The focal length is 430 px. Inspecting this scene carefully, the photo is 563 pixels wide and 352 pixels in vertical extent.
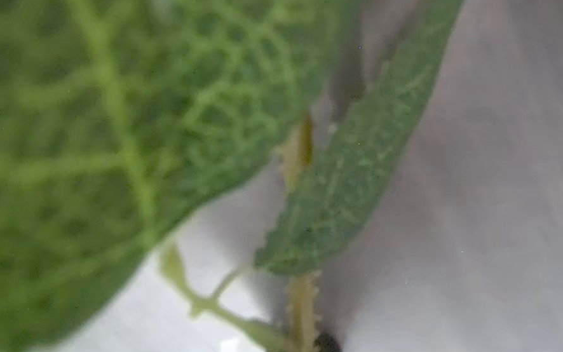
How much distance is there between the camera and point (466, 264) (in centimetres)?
8.5

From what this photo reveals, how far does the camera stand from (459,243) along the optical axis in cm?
8.2

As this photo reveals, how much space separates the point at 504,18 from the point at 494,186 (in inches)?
1.11

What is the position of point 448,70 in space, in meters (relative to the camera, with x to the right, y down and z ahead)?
(0.026, -0.016, 0.065)

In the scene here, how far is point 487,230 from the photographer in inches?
3.15

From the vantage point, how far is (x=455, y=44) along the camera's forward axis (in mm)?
62

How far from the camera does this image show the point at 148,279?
92 mm

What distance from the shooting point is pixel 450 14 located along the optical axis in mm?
58

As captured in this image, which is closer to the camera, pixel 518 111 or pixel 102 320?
pixel 518 111

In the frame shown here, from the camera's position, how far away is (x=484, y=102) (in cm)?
6.7

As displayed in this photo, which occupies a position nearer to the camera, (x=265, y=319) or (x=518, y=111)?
(x=518, y=111)

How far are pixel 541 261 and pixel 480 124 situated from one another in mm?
32

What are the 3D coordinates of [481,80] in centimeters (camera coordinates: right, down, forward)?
(3.2, -1.4, 6.5)

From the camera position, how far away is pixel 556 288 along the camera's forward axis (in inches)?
3.40

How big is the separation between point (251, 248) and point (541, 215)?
5.4cm
